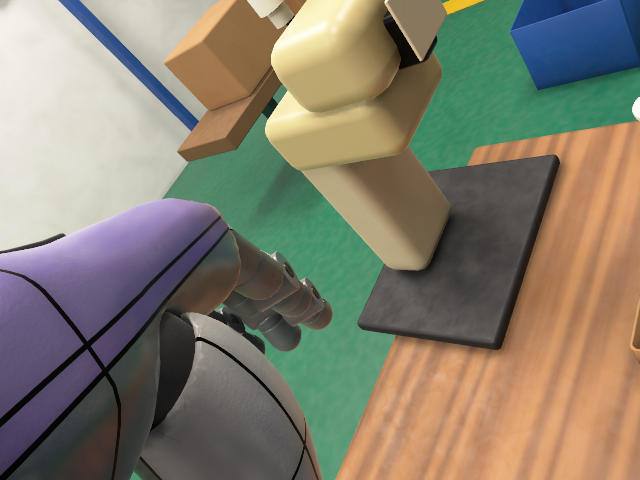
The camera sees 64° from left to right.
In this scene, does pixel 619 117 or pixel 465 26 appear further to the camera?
pixel 465 26

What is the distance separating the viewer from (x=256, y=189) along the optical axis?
3.774 metres

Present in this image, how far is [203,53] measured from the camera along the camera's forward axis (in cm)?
278.9

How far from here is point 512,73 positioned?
2.714m

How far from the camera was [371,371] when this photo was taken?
2.040 m

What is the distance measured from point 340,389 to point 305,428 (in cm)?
206.2

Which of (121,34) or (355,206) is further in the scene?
(121,34)

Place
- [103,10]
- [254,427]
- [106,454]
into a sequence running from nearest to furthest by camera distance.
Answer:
[106,454] → [254,427] → [103,10]

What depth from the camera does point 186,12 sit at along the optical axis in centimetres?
517.9

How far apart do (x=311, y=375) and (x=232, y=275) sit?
2.186m

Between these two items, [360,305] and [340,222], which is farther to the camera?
[340,222]

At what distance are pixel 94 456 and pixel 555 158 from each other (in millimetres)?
1109

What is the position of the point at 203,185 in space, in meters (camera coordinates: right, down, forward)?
(-1.022, -0.478, 4.501)

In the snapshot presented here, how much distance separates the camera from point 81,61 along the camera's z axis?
447.7 cm

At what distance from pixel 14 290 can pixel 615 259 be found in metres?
0.943

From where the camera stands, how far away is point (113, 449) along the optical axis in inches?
2.64

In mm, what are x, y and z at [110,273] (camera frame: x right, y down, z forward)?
(-33, 5, 80)

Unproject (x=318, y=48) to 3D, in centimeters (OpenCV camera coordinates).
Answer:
(-0.2, -24.4, 65.4)

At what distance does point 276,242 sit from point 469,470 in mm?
2416

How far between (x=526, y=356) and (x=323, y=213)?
2.211m

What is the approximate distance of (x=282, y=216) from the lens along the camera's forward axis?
327.7 cm

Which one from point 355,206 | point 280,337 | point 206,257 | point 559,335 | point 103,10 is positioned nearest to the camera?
point 206,257

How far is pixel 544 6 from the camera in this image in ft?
8.390
